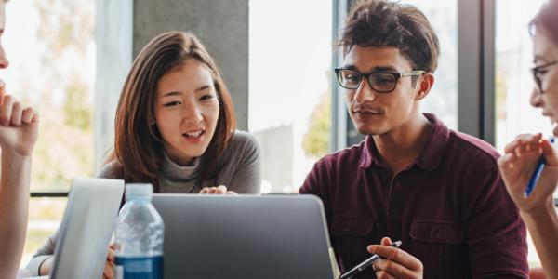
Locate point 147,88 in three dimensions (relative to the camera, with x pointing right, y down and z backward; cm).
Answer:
(-42, -16, -220)

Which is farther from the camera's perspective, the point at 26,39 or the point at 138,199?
the point at 26,39

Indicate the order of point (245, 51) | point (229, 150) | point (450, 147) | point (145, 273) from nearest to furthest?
1. point (145, 273)
2. point (450, 147)
3. point (229, 150)
4. point (245, 51)

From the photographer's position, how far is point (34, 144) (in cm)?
168

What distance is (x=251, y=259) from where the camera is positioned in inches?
46.7

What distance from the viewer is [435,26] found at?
117 inches

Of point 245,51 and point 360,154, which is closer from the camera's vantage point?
point 360,154

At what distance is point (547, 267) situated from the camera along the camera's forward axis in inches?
62.2

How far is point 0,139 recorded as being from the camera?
5.34ft

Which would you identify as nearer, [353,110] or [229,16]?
[353,110]

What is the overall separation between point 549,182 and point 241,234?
742 mm

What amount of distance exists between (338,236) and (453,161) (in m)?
0.39

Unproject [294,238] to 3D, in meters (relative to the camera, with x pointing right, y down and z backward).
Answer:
(0.03, 0.17, -1.18)

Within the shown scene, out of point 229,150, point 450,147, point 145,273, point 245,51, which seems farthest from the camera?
point 245,51

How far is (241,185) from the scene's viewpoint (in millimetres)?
2279

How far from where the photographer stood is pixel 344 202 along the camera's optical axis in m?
2.03

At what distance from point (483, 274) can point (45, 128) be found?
2.66m

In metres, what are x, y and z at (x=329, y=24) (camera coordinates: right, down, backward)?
(0.27, -0.61, -3.63)

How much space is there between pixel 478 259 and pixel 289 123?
195 cm

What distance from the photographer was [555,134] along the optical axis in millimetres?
1470

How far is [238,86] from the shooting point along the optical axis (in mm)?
3197

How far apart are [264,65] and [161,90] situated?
1.42 metres

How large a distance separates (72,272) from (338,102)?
2.69 m
